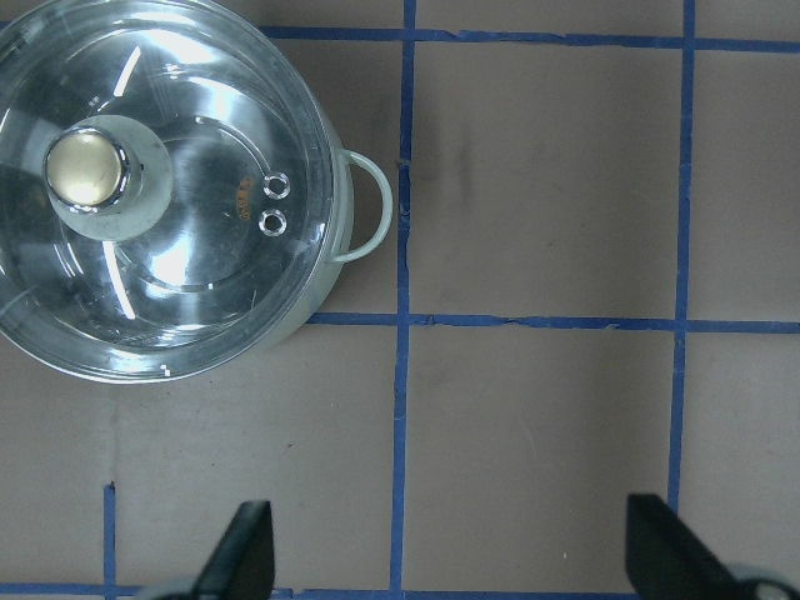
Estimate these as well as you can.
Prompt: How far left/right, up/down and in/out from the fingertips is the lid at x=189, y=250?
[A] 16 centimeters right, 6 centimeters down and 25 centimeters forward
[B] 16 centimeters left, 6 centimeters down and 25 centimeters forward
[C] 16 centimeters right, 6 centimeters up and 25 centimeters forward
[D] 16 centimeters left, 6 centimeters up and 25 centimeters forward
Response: [D]

